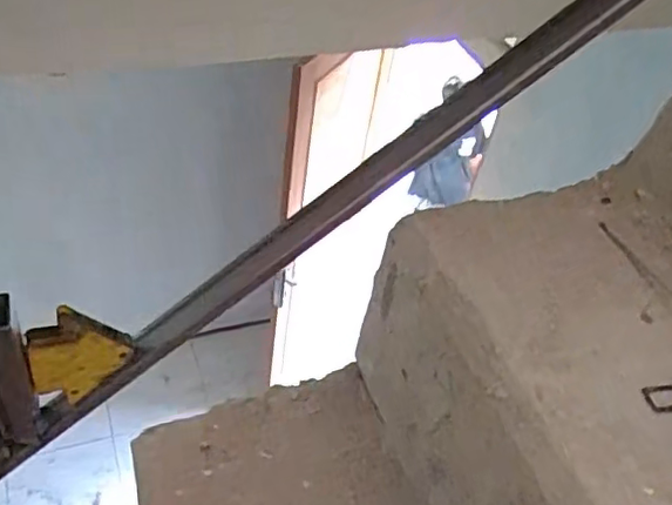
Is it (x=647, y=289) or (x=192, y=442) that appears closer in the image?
(x=647, y=289)

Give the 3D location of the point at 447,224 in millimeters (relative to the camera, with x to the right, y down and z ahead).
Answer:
(93, -23, 578)

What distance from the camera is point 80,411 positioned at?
614mm

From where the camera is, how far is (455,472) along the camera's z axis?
0.56 m

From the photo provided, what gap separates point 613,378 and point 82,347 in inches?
16.07

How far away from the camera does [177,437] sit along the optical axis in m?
0.66

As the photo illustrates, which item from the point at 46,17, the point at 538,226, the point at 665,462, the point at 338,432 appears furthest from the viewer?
the point at 338,432

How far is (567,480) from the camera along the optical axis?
43.7 cm

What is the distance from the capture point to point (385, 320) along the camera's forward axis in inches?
25.48

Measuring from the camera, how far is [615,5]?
501 millimetres

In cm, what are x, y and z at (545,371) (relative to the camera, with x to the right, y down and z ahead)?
(14.7, 8.4, 49.0)

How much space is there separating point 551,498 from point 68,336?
14.79 inches

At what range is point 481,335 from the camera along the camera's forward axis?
1.670 feet

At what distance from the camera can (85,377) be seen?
1.913 feet

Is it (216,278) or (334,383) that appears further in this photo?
(334,383)

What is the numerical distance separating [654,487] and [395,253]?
265 mm

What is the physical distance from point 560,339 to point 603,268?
0.328ft

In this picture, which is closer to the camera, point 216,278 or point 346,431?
point 216,278

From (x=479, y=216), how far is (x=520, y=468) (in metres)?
0.21

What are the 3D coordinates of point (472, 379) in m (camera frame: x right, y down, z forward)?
(0.101, 0.094, 0.515)

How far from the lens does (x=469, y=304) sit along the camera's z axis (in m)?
0.52

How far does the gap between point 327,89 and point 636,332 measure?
2177 mm

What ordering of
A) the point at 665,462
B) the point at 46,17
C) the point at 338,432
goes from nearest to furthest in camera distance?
the point at 665,462 < the point at 46,17 < the point at 338,432
